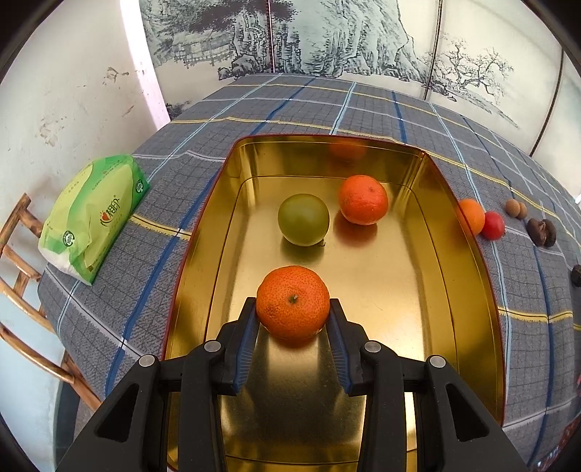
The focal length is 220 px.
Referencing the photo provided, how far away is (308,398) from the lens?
0.367 ft

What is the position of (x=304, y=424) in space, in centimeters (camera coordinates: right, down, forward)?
(0.8, 10.6, 10.2)

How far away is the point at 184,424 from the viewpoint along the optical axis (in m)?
0.040

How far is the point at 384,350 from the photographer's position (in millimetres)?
72

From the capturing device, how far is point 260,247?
0.173 meters

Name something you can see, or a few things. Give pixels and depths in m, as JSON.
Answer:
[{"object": "tin", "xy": [468, 276], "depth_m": 0.116}]

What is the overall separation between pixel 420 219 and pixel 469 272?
0.264ft

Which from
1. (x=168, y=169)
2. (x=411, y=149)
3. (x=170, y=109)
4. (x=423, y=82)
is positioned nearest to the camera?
(x=411, y=149)

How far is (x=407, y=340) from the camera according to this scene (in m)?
0.129

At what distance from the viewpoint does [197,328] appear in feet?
0.395

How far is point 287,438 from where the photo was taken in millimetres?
97

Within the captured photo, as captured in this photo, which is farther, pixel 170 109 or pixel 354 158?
pixel 170 109

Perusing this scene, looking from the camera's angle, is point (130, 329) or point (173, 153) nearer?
point (130, 329)

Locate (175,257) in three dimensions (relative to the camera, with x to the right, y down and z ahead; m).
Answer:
(-0.096, 0.010, 0.169)

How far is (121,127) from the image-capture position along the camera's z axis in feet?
1.985

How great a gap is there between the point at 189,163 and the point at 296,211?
178mm

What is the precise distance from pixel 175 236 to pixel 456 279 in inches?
9.16

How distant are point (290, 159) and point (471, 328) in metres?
0.203
